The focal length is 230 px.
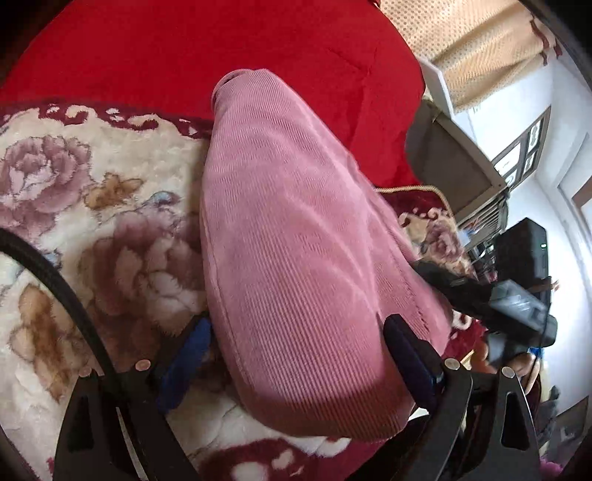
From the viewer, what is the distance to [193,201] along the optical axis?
0.619ft

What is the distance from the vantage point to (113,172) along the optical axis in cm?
15.6

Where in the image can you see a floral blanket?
[74, 229]

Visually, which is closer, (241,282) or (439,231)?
(241,282)

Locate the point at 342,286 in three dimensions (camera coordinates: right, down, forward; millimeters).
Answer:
(20, 14, 95)

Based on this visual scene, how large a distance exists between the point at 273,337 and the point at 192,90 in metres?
0.377

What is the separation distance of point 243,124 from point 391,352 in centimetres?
17.4

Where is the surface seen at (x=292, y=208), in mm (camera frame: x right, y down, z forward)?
(-2, -22, 109)

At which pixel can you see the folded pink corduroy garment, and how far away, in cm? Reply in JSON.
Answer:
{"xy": [296, 241], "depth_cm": 10.0}

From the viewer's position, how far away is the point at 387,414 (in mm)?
70

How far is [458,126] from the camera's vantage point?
0.668 meters

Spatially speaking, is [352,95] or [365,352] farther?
[352,95]

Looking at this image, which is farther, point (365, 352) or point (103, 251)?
point (103, 251)

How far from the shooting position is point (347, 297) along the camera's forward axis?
0.093 metres

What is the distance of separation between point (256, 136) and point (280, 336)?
126mm

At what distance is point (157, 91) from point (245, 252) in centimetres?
33.7

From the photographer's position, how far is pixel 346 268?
10.3cm

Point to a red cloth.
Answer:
[185,56]

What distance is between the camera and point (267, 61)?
298 millimetres

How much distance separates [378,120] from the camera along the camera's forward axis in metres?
0.489
